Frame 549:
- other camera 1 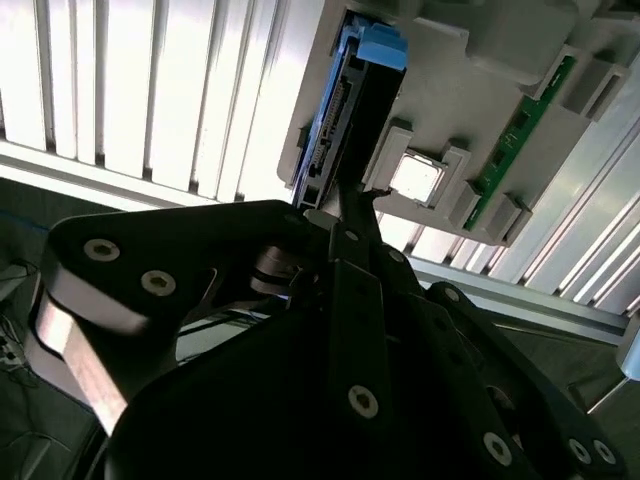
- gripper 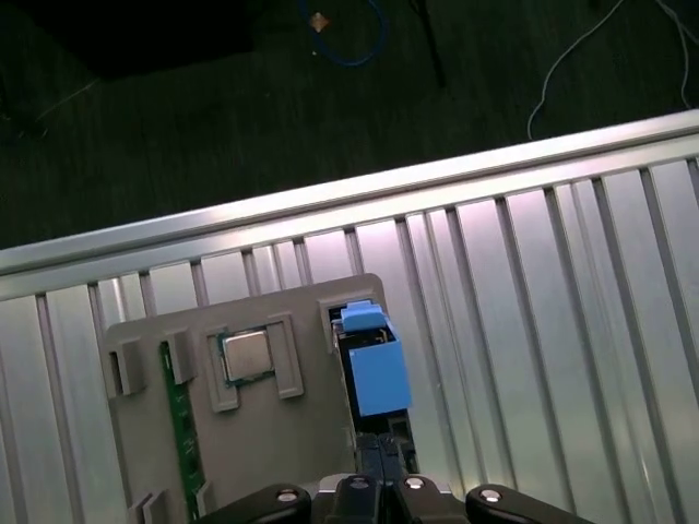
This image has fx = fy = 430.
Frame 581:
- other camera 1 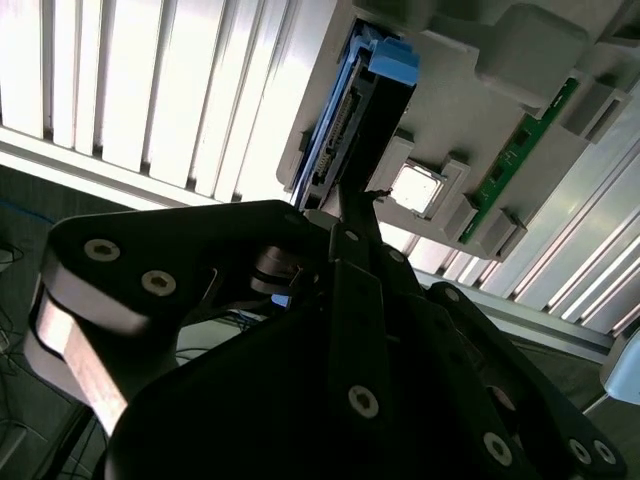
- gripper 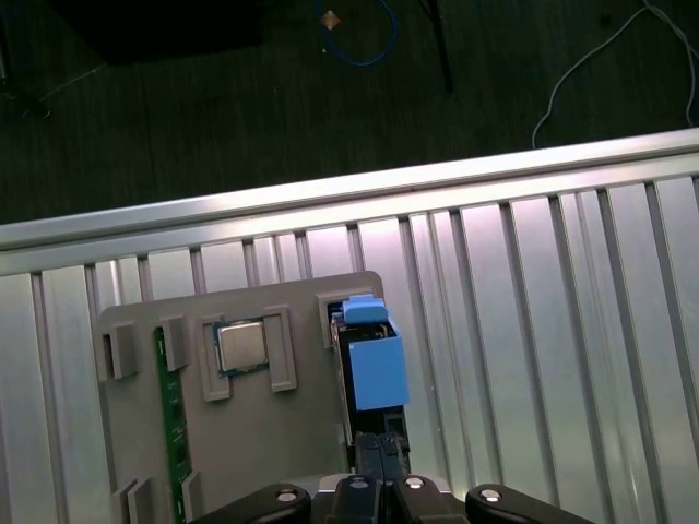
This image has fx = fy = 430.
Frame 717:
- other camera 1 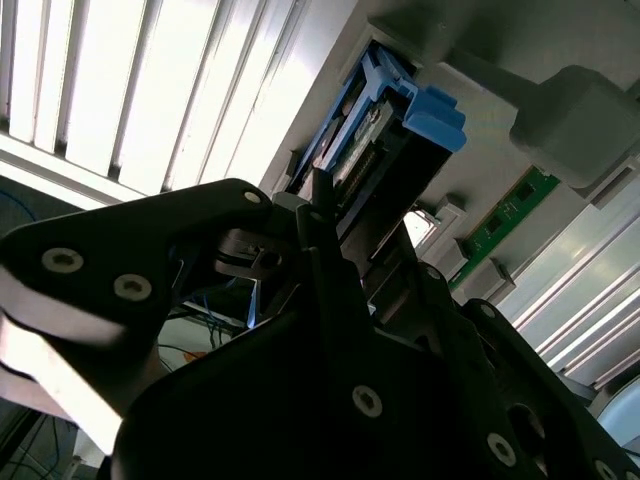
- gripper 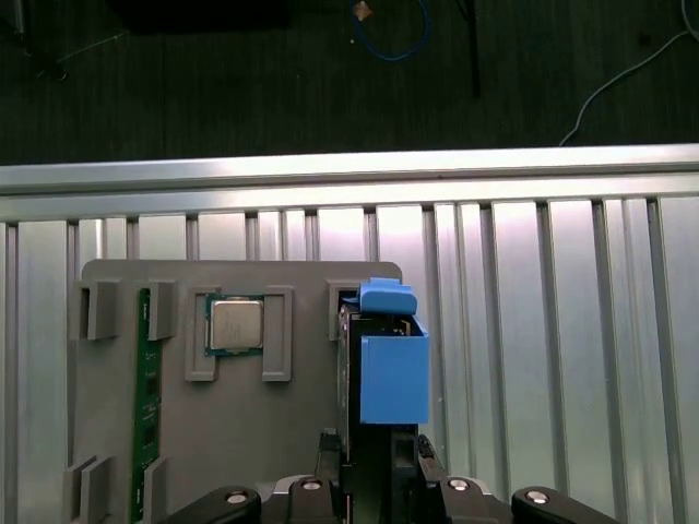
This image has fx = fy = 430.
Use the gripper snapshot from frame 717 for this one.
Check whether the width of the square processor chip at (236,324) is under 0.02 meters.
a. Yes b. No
b
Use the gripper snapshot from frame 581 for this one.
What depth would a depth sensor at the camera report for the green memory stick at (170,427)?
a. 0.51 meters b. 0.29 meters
b
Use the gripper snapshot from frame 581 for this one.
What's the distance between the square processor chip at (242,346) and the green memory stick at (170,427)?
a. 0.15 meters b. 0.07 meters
b
